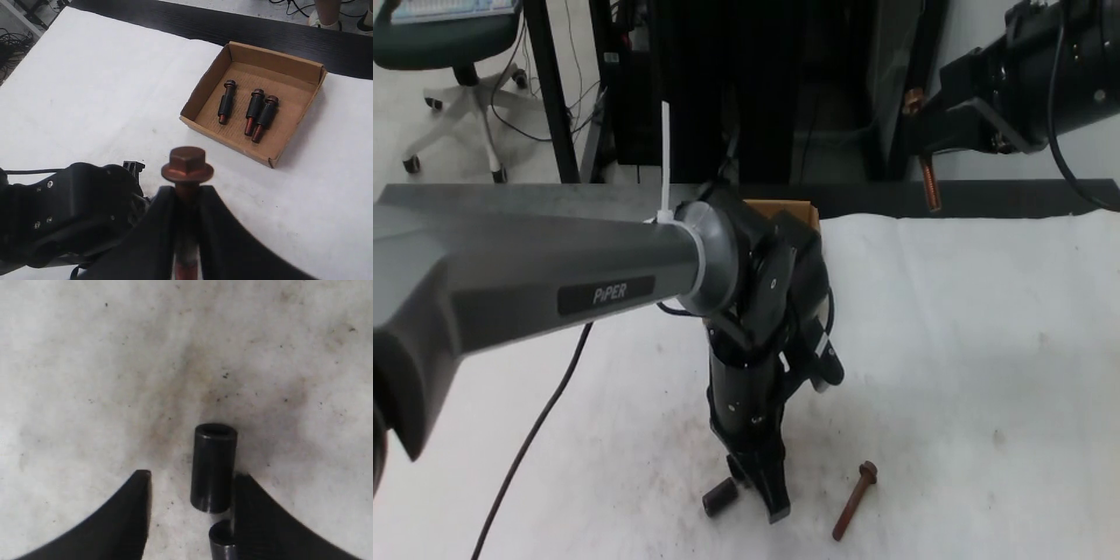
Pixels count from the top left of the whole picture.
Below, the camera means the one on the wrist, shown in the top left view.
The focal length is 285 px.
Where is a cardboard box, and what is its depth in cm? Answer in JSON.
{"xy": [283, 119], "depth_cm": 41.4}
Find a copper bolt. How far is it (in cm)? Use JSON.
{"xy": [186, 167], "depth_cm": 10.3}
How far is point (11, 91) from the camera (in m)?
0.69
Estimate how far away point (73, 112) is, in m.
0.58
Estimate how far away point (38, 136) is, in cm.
58.5
